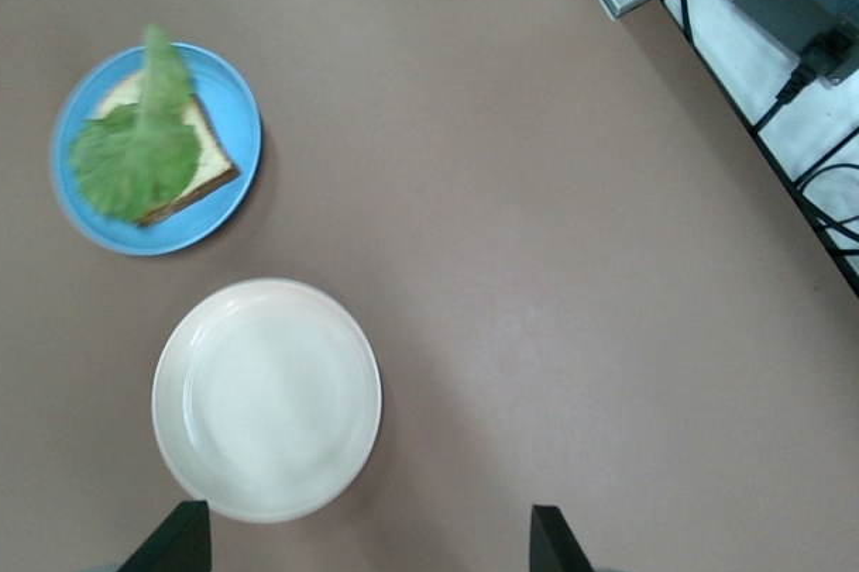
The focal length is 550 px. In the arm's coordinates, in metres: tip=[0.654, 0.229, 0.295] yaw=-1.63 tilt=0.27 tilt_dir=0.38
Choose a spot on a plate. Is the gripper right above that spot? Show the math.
Plate: pixel (268, 395)
Going straight down, the gripper lands at: (438, 435)
Offset right in the image ≈ -0.145 m
Offset up in the image ≈ 0.035 m
Image right, in the arm's axes = (cos(yaw), sin(yaw)) = (cos(-1.63), sin(-1.63)) = (-0.059, -0.998)
Image up, in the arm's axes = (-sin(yaw), cos(yaw)) = (0.998, -0.059)
Move = offset right × image right + offset up × image up = -0.145 × (-0.059, -0.998) + 0.035 × (0.998, -0.059) = (0.043, 0.143) m
New position = tip + move = (0.654, 0.229) + (0.043, 0.143) = (0.697, 0.372) m
Distance to move = √(0.043² + 0.143²) = 0.149 m
Lined up (within 0.02 m)? 0.149 ≥ 0.02, so no
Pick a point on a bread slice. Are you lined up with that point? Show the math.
Bread slice: pixel (217, 169)
Going straight down, the gripper lands at: (438, 435)
Offset right in the image ≈ -0.190 m
Offset up in the image ≈ 0.236 m
Image right, in the arm's axes = (cos(yaw), sin(yaw)) = (cos(-1.63), sin(-1.63)) = (-0.059, -0.998)
Image up, in the arm's axes = (-sin(yaw), cos(yaw)) = (0.998, -0.059)
Move = offset right × image right + offset up × image up = -0.190 × (-0.059, -0.998) + 0.236 × (0.998, -0.059) = (0.247, 0.176) m
New position = tip + move = (0.654, 0.229) + (0.247, 0.176) = (0.901, 0.405) m
Distance to move = √(0.247² + 0.176²) = 0.303 m
Lined up (within 0.02 m)? 0.303 ≥ 0.02, so no
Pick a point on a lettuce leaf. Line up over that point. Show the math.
Lettuce leaf: pixel (133, 158)
Going straight down, the gripper lands at: (438, 435)
Offset right in the image ≈ -0.259 m
Offset up in the image ≈ 0.243 m
Image right, in the arm's axes = (cos(yaw), sin(yaw)) = (cos(-1.63), sin(-1.63)) = (-0.059, -0.998)
Image up, in the arm's axes = (-sin(yaw), cos(yaw)) = (0.998, -0.059)
Move = offset right × image right + offset up × image up = -0.259 × (-0.059, -0.998) + 0.243 × (0.998, -0.059) = (0.258, 0.244) m
New position = tip + move = (0.654, 0.229) + (0.258, 0.244) = (0.912, 0.473) m
Distance to move = √(0.258² + 0.244²) = 0.355 m
Lined up already (within 0.02 m)? 0.355 ≥ 0.02, so no
